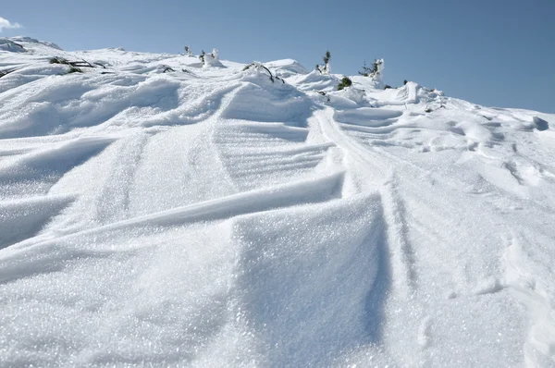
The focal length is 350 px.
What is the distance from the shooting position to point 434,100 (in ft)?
15.2

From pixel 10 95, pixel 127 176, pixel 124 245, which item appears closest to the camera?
pixel 124 245

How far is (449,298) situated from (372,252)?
27cm

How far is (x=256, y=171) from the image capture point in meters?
1.75

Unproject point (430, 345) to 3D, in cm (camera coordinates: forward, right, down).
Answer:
(88, 39, 41)

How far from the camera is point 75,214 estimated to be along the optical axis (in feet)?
4.34

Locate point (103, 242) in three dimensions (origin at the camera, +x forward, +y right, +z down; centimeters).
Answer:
(115, -58, 20)

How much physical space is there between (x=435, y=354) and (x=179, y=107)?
2143mm

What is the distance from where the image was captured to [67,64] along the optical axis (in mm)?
3119

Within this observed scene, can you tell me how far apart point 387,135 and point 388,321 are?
6.24ft

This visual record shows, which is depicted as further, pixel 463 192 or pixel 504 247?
pixel 463 192

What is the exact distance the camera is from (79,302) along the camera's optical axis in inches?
36.8

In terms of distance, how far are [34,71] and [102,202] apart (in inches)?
77.9

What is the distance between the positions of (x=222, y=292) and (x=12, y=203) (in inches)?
36.5

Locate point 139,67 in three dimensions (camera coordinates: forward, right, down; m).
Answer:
(4.21, -1.68, -1.43)

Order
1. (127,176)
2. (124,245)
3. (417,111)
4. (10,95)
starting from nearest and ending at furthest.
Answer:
(124,245) < (127,176) < (10,95) < (417,111)

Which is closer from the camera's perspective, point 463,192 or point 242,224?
point 242,224

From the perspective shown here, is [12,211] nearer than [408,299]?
No

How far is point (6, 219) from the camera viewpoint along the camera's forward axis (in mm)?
1225

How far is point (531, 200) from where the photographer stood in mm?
1607

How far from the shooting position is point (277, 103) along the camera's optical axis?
280 centimetres

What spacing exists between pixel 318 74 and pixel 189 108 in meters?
3.45

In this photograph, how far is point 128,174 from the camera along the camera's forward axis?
5.30 ft
